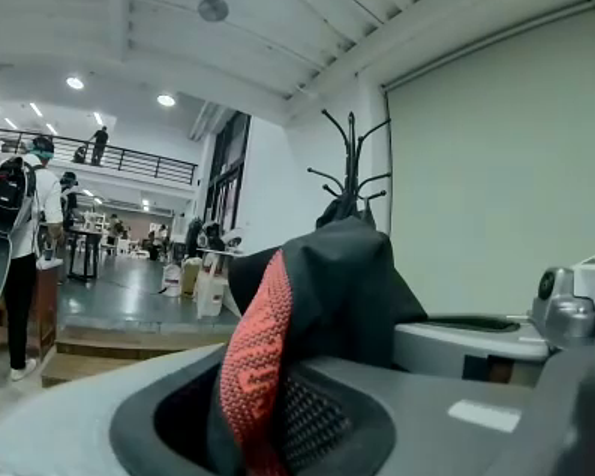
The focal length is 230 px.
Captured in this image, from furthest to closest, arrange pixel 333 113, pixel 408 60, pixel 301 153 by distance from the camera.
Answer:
pixel 301 153
pixel 333 113
pixel 408 60

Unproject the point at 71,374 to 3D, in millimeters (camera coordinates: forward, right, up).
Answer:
(877, -1417, -943)

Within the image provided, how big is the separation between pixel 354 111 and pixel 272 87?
1.123m

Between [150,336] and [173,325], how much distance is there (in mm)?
248

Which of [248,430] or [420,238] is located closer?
[248,430]

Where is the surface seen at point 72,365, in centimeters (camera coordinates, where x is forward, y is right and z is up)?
(95.7, -149.9, -93.6)

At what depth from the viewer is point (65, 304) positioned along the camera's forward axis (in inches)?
56.66

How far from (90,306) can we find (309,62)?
3.324 meters

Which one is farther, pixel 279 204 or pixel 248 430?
pixel 279 204

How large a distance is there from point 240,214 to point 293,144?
141.4 centimetres

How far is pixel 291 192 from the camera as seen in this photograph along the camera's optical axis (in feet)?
7.948

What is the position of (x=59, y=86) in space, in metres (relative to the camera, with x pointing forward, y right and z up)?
(2.498, -4.775, 3.315)

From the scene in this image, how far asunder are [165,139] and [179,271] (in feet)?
12.641

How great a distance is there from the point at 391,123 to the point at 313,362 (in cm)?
208.9

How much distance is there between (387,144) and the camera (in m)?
1.741

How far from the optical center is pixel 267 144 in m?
3.014

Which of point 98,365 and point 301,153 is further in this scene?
point 301,153

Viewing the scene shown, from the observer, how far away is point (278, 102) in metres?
2.482

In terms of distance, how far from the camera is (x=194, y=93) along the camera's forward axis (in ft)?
6.378

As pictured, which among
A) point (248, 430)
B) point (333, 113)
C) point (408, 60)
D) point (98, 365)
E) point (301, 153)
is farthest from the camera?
point (301, 153)

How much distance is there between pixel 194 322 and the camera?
2068 millimetres

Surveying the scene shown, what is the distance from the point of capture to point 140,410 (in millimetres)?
46

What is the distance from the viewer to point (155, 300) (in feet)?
7.882
